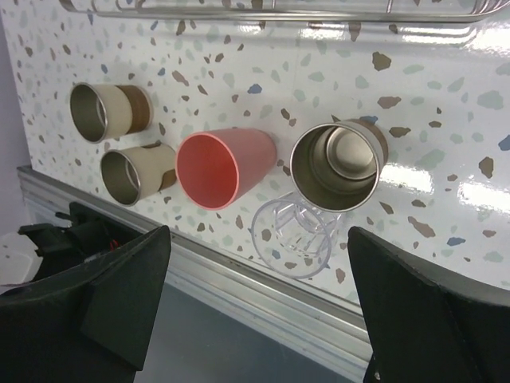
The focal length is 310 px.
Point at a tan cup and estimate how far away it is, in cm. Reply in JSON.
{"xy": [151, 161], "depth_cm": 41.6}
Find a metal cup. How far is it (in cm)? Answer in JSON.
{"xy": [339, 159], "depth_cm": 34.4}
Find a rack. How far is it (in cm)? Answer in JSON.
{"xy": [269, 12], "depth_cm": 33.3}
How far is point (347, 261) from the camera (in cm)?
37.8
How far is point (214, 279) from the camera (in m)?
0.498
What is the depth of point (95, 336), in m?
0.082
